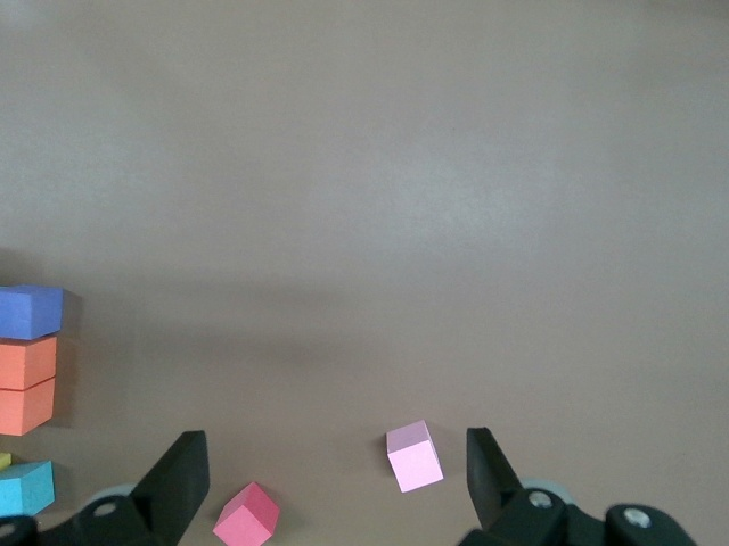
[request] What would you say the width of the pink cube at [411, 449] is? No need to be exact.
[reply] 63 mm
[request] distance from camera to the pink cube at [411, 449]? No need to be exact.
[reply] 591 mm
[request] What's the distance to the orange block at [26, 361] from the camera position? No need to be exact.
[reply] 582 mm
